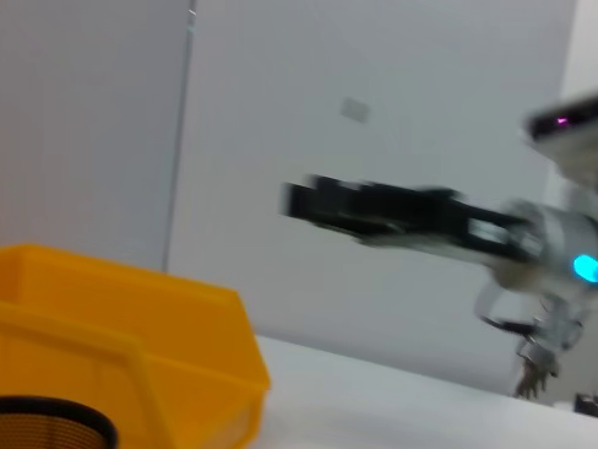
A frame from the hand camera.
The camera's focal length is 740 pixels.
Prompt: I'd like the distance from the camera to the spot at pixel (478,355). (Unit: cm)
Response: 78.8 centimetres

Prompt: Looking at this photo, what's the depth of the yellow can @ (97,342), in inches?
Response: 16.2 inches

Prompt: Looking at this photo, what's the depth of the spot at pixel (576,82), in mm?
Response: 2567 millimetres

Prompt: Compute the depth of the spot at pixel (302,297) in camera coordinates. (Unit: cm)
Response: 82.9 centimetres

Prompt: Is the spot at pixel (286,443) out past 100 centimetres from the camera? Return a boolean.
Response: false

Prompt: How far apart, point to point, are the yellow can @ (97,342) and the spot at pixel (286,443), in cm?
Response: 22.5 centimetres

